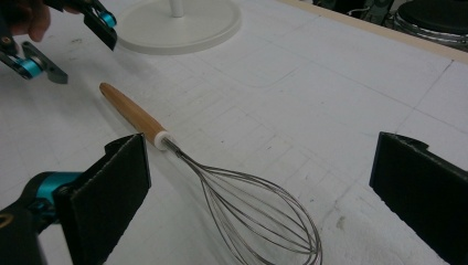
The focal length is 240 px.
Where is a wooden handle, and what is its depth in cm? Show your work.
Pixel: (137, 116)
Edge pixels: (125, 117), (137, 105)
Size in the image = sqrt((137 - 125)^2 + (117 - 105)^2) = 17 px
Real size ≈ 1.7 cm
Distance from the camera = focal length * real size / size in the image = 240 * 1.7 / 17 = 24.0 cm
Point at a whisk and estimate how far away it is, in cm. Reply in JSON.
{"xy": [267, 229], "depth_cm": 17.1}
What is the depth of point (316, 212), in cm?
17.8
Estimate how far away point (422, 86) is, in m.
0.270
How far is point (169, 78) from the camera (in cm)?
29.6
